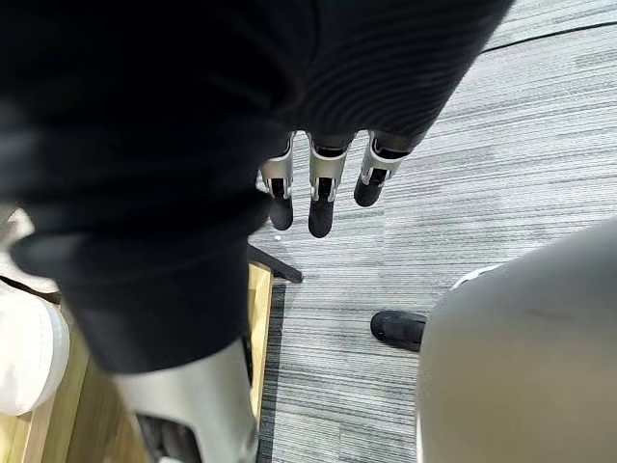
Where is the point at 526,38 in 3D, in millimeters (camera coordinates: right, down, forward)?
(466, -424, 581)

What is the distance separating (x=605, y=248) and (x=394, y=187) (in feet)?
1.764

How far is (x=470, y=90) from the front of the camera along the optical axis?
605 millimetres

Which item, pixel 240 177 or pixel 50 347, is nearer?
pixel 240 177

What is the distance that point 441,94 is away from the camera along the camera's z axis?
7.3cm

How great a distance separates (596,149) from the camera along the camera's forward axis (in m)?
0.483

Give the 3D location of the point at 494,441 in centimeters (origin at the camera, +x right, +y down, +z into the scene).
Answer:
(6.9, 7.0, 10.2)

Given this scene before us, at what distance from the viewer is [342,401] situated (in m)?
0.547

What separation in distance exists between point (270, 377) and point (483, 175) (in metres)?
0.591

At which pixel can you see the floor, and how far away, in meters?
(482,193), 0.542 meters

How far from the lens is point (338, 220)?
65.3 centimetres

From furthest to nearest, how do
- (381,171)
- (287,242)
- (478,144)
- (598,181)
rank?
(287,242)
(478,144)
(598,181)
(381,171)

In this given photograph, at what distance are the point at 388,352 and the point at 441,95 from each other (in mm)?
535

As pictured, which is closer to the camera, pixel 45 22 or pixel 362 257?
pixel 45 22

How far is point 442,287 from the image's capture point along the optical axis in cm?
52.8

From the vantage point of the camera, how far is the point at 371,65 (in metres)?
0.060

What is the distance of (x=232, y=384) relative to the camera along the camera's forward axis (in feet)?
0.213

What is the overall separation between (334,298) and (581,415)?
52.7 centimetres
